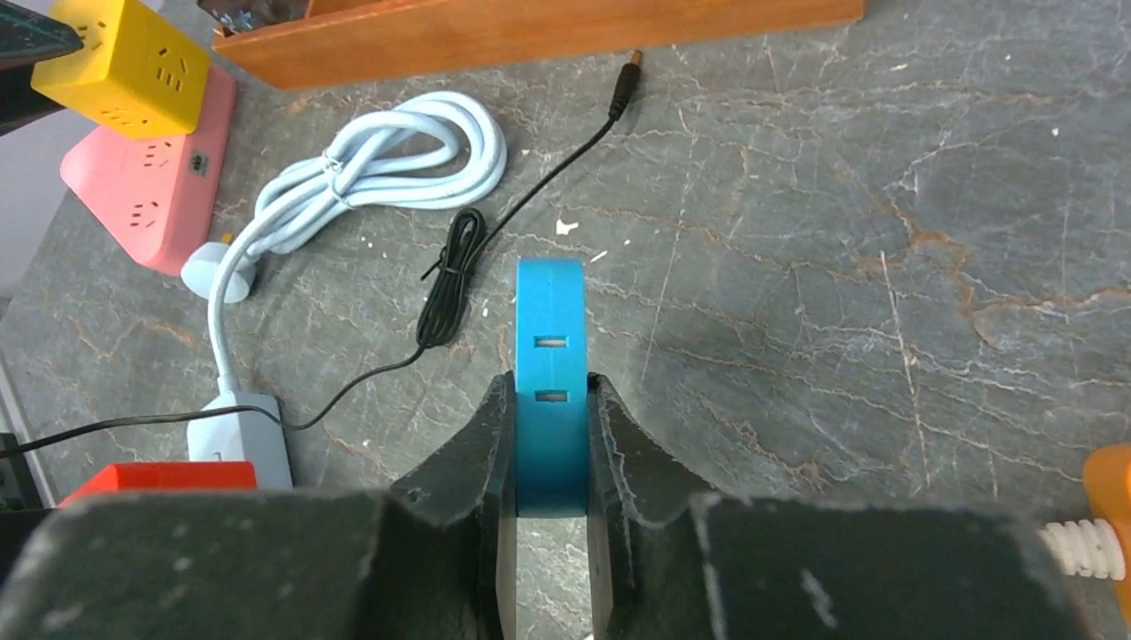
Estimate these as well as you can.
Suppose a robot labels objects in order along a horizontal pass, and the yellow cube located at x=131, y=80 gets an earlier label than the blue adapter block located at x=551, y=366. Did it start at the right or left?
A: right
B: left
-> B: left
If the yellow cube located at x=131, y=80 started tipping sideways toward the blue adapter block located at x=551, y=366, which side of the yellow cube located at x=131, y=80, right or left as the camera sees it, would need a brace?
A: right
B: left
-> A: right
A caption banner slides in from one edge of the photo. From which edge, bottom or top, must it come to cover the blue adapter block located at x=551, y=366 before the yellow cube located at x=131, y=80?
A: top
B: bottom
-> B: bottom
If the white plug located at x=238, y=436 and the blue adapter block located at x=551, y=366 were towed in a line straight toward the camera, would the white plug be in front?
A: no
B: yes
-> A: no
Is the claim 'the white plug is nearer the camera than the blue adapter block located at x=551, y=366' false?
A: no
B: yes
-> B: yes
